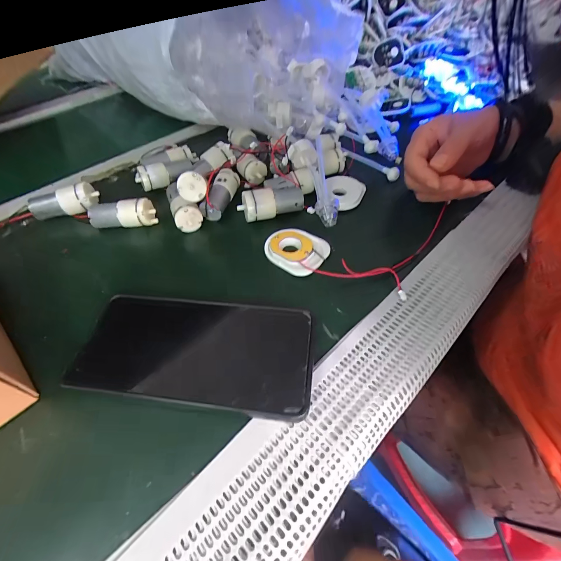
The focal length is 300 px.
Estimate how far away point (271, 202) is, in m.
0.291
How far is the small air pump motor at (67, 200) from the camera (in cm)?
31.9
